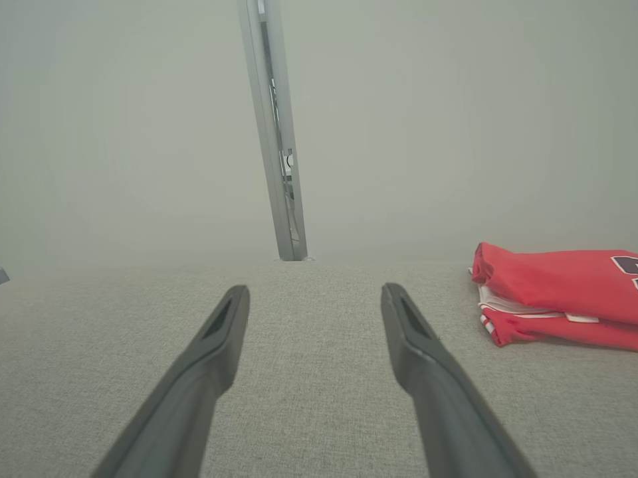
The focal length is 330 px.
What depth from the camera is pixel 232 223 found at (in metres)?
0.80

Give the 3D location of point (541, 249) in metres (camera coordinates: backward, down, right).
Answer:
(-0.696, 0.024, 0.468)

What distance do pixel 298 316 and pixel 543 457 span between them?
0.23 m

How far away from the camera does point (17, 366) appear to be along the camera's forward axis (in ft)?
0.99

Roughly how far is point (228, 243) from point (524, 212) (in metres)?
0.67

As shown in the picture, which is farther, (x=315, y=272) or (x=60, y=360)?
(x=315, y=272)

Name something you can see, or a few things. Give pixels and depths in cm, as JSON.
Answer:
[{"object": "jersey", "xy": [597, 299], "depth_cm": 29.0}]

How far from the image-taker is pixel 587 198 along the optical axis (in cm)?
64.3

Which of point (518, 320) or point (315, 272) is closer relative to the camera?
point (518, 320)

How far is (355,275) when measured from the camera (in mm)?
437

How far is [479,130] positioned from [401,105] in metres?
0.15

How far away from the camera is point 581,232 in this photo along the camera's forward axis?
2.186 ft

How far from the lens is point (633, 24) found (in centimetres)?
53.7

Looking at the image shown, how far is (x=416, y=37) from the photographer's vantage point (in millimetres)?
608

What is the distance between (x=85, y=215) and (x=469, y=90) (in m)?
0.95

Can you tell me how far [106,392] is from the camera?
26.0 cm

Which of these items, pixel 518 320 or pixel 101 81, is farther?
pixel 101 81

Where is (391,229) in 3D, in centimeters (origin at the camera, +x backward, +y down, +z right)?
(-74.6, -2.1, 16.3)
